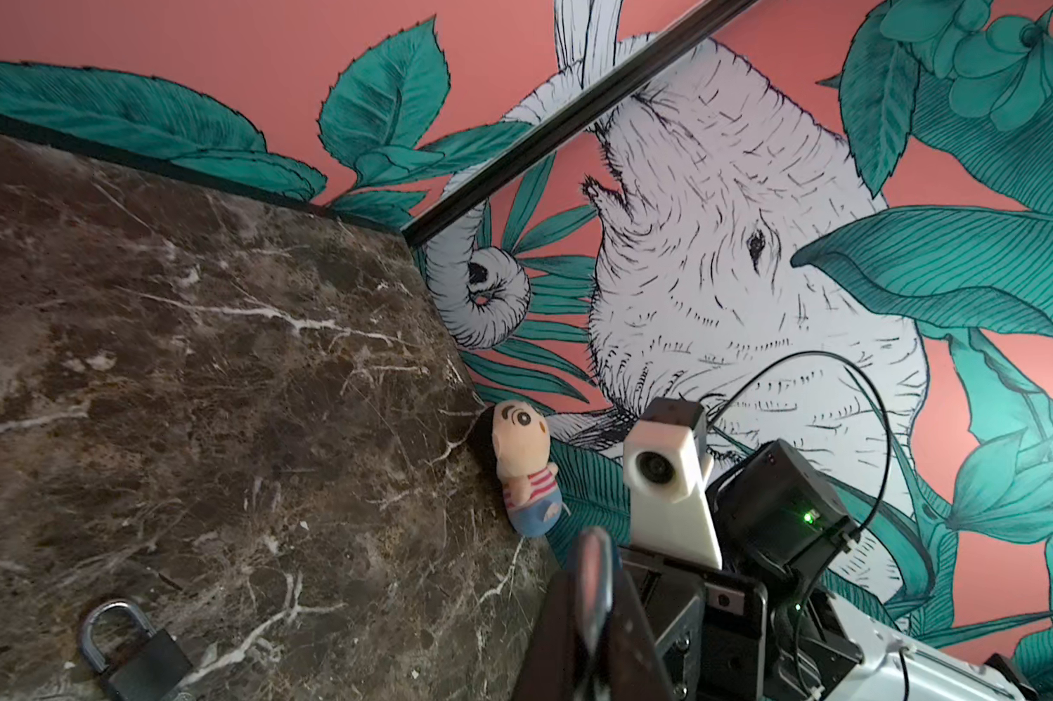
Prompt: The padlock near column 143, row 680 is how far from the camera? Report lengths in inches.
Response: about 10 inches

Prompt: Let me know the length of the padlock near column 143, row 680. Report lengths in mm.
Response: about 60 millimetres

